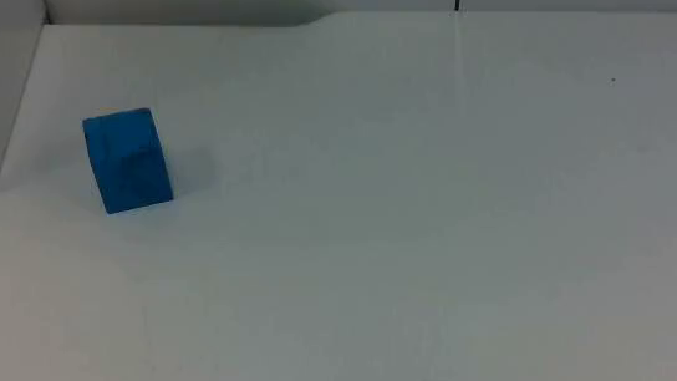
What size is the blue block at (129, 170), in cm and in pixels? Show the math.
True size ≈ 6.8 cm
Edge pixels: (115, 112), (139, 207)
Apparent size = √((139 - 115)² + (207 - 112)²) = 98 px
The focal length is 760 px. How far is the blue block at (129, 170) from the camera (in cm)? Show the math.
Distance from the camera = focal length · true size / apparent size = 760 · 6.8 / 98 = 52.7 cm
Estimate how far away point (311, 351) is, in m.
0.47
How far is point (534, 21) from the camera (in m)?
0.71
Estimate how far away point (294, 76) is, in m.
0.66
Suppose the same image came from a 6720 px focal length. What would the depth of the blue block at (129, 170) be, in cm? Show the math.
Distance from the camera = focal length · true size / apparent size = 6720 · 6.8 / 98 = 466.3 cm
